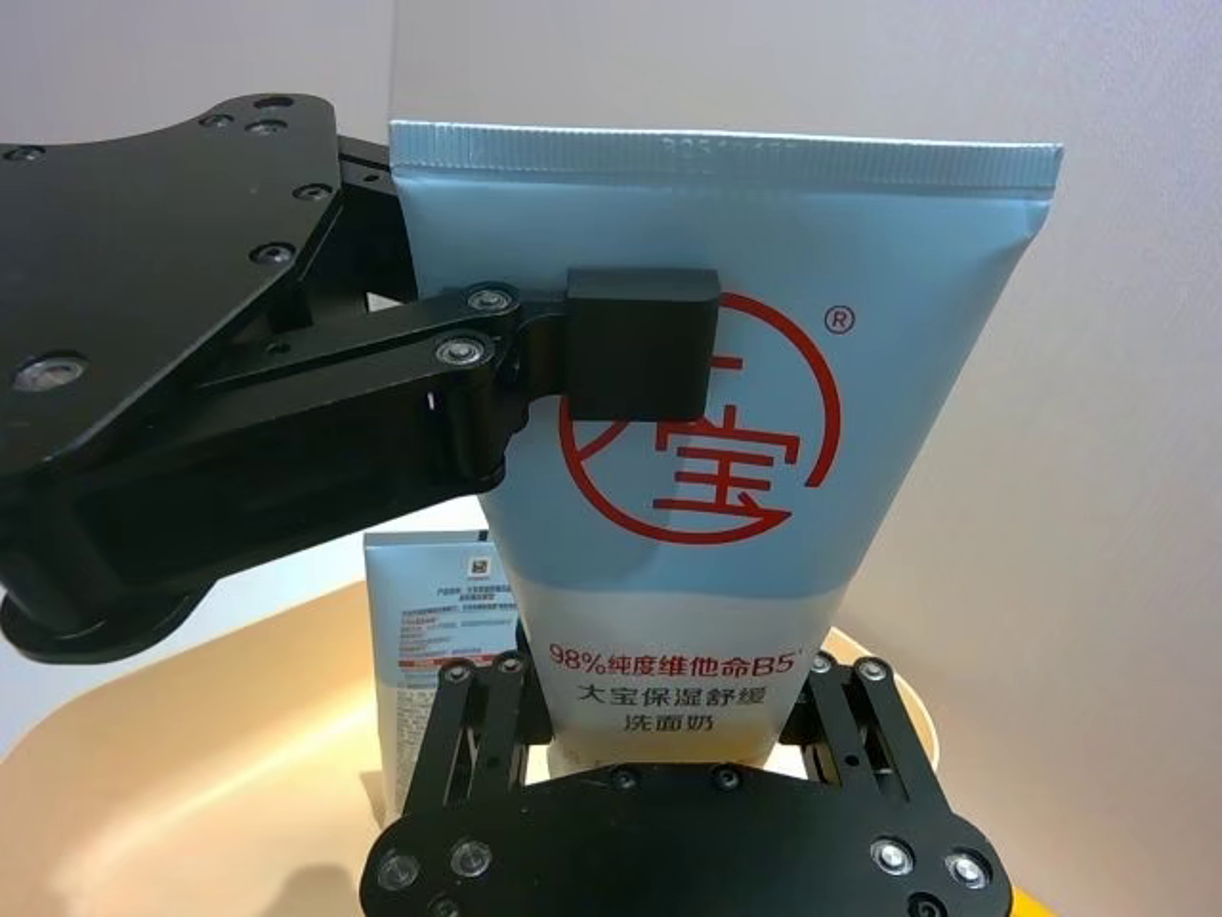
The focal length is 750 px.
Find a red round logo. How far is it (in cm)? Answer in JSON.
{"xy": [715, 467], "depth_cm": 10.2}
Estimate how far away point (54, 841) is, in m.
0.294
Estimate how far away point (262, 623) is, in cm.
33.7
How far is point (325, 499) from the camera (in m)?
0.079
